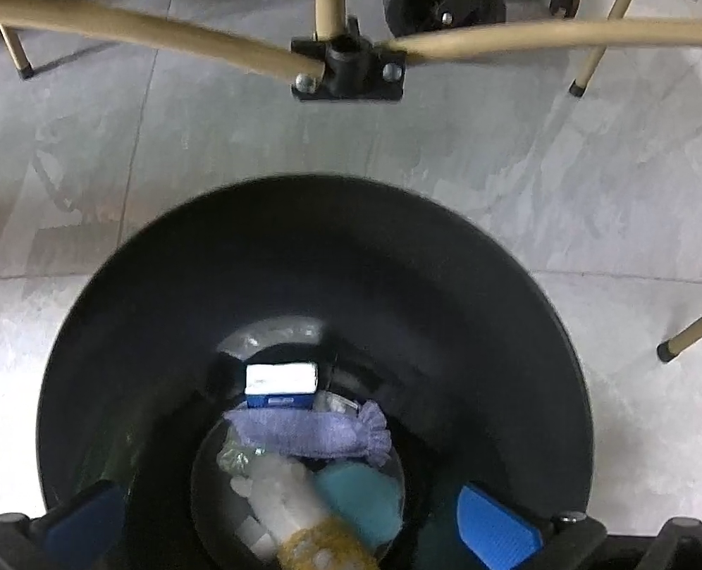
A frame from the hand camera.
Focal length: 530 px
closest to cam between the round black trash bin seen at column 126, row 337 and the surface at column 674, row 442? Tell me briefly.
It looks like the round black trash bin seen at column 126, row 337 is nearer.

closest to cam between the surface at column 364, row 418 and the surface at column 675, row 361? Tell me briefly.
It looks like the surface at column 364, row 418 is nearer.

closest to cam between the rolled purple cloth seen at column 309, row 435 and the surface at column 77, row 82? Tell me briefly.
It looks like the rolled purple cloth seen at column 309, row 435 is nearer.

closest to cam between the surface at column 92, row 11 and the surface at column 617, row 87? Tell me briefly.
It looks like the surface at column 92, row 11 is nearer.

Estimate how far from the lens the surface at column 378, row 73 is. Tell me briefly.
Approximately 219 mm.

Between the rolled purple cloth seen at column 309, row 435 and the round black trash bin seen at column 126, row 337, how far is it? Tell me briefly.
Close to 193 mm.

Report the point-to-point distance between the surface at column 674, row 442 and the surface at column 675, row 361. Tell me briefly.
Looks like 100 mm.

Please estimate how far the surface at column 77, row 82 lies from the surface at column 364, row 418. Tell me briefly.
~597 mm

